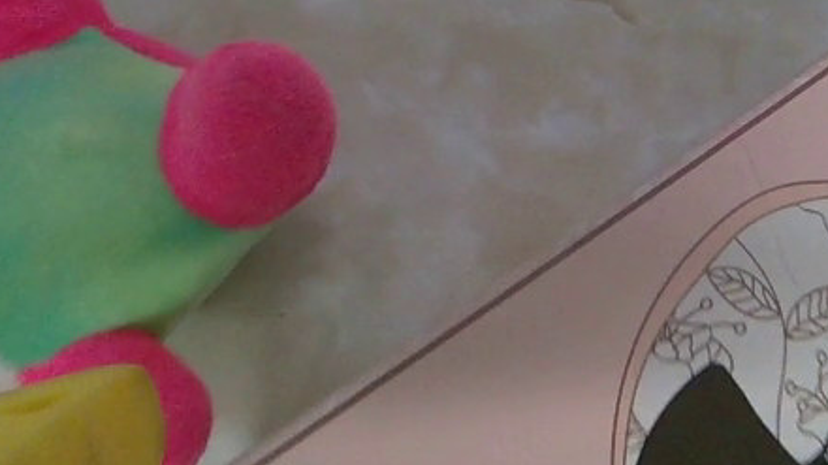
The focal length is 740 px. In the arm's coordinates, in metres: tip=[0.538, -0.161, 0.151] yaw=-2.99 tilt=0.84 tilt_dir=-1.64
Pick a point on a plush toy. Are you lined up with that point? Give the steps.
Plush toy: pixel (111, 166)
Going straight down, the gripper lands at: (466, 413)
Gap right in the image ≈ -0.076 m
Gap up in the image ≈ 0.050 m
Image right, in the arm's axes = (cos(yaw), sin(yaw)) = (cos(-2.99), sin(-2.99)) = (-0.989, -0.151)
Image up, in the arm's axes = (-sin(yaw), cos(yaw)) = (0.151, -0.989)
Move = gap right × image right + gap up × image up = -0.076 × (-0.989, -0.151) + 0.050 × (0.151, -0.989) = (0.083, -0.038) m
Goal = tip + move = (0.538, -0.161) + (0.083, -0.038) = (0.621, -0.199) m
Distance to move = √(0.083² + (-0.038)²) = 0.091 m
Lined up (within 0.02 m)? 0.091 ≥ 0.02, so no
